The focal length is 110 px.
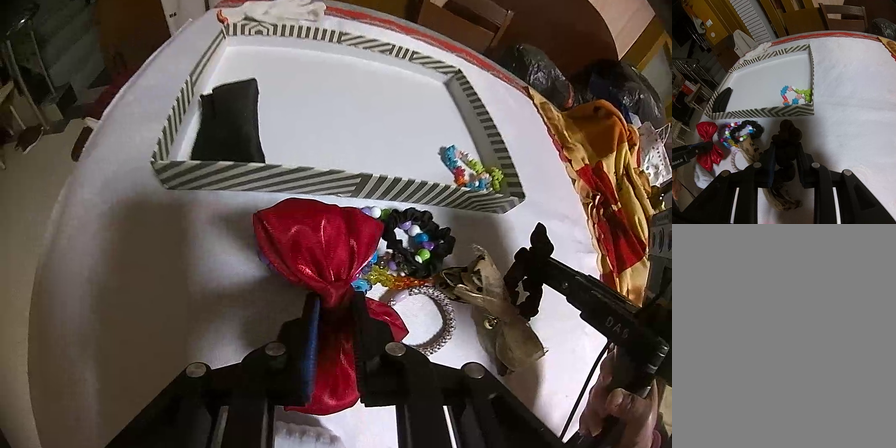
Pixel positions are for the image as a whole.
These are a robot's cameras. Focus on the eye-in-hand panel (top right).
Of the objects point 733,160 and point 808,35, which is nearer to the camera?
point 733,160

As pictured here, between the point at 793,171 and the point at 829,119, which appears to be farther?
the point at 829,119

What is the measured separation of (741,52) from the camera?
2.872ft

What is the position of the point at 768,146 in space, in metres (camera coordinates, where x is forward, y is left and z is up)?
(0.180, 0.027, -0.061)

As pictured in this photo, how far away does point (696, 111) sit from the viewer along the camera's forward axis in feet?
7.667

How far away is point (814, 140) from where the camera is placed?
159mm

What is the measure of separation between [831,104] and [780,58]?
24.0 cm

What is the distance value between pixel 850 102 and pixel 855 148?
0.283ft

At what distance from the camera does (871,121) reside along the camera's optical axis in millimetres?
135

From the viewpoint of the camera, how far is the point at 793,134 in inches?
4.68

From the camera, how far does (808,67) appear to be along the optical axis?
25.6 cm

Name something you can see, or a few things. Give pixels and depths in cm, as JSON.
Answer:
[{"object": "dark scrunchie", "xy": [787, 134], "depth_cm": 11.7}, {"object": "red bow", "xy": [707, 130], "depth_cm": 18.2}]

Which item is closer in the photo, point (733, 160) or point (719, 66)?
point (733, 160)

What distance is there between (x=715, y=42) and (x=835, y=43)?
51.00 inches

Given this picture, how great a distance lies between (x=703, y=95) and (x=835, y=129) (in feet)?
10.260

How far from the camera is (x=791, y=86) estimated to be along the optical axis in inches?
8.86

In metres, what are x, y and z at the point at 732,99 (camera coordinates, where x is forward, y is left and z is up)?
(0.303, 0.163, 0.039)

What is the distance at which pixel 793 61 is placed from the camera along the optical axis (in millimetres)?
294
